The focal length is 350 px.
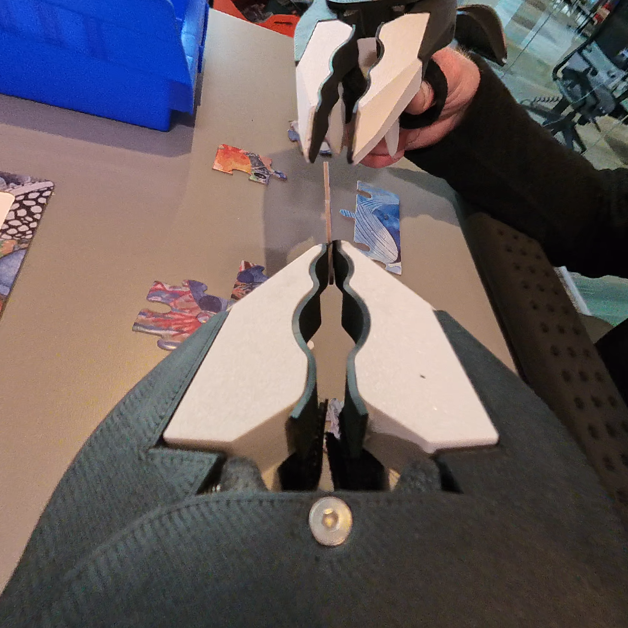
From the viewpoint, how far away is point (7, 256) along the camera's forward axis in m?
0.200

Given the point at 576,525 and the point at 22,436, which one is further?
the point at 22,436

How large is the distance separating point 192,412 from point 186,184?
0.237 m

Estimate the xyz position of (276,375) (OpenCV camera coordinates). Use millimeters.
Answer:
(-8, 13, 78)

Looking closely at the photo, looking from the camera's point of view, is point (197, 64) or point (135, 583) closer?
point (135, 583)

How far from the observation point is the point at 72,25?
0.200 meters

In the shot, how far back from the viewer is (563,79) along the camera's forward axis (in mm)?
2616

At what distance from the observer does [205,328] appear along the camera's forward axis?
0.301 feet

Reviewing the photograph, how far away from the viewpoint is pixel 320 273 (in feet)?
0.388

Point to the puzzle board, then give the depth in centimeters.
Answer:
(28,208), 21.5 centimeters

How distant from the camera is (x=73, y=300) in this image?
0.203 m

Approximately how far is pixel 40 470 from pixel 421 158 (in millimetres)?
343

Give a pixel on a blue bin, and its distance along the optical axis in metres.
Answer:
[55,3], 0.189 metres

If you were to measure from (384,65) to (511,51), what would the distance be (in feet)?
14.672

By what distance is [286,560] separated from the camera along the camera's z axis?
0.161 feet

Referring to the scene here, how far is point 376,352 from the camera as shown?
0.083 m

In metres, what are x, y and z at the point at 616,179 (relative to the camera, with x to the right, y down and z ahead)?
(0.331, -0.149, 0.345)

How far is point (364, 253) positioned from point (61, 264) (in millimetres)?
211
